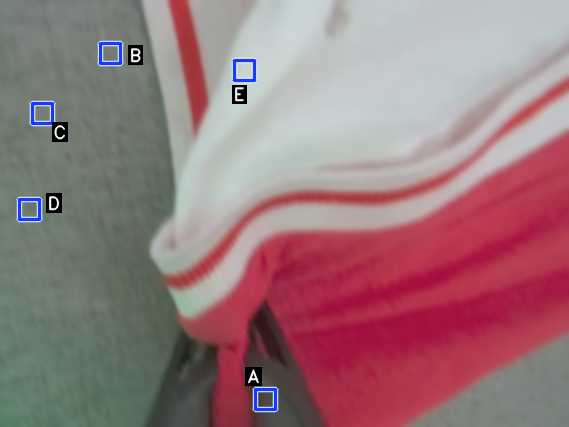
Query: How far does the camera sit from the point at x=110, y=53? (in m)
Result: 0.069 meters.
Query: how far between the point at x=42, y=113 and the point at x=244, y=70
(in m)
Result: 0.034 meters.
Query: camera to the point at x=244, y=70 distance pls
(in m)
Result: 0.074 meters.
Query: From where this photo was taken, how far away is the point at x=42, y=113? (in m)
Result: 0.066 meters.
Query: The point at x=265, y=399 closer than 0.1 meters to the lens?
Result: Yep.
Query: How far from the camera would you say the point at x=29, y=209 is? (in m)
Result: 0.068 meters.
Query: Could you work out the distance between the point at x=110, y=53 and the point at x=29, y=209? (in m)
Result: 0.029 meters.
